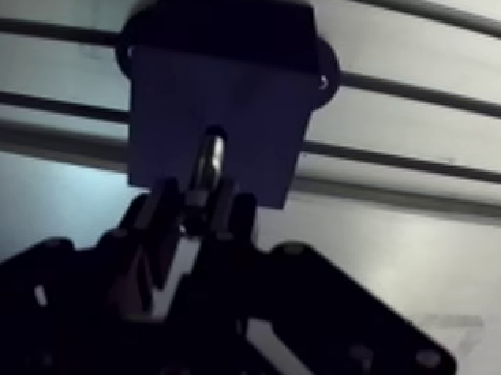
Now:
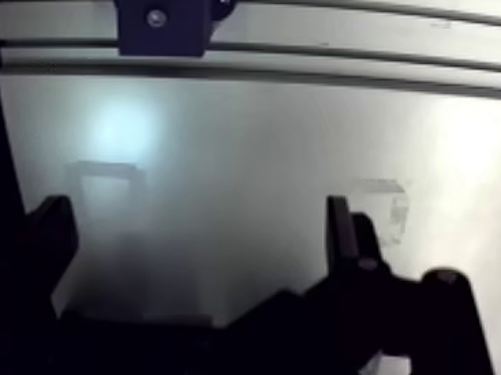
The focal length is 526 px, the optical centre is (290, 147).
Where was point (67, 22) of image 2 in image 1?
[33, 71]
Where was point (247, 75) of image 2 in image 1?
[323, 190]
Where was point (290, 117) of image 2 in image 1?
[370, 247]
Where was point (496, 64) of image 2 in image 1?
out of view
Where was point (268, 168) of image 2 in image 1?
hidden
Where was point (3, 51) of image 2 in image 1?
out of view
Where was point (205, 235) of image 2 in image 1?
hidden
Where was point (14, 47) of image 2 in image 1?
out of view
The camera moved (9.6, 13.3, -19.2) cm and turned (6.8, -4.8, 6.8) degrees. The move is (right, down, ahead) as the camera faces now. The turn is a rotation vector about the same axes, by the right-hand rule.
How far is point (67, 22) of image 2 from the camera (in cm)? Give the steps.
Match in image 1: (33, 71)
Lens distortion: too large to triangulate
Depth by eye ≈ 48.4 cm
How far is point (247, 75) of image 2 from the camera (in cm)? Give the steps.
Match in image 1: (323, 190)
Lens distortion: small
Without the rotation = (323, 190) rotated by (-6.8, 4.8, -6.8) degrees = (377, 247)
Disparity in y = 247 - 75 = 172 px
Pixels from centre = 247 - 147 = 100 px
Depth = (focal length * move down - pixels from centre * move ahead) / disparity = (526 * 13.3 - 100 * (-19.2)) / 172 = (6995.8 - (-1920)) / 172 = 8915.8 / 172 = 51.8 cm
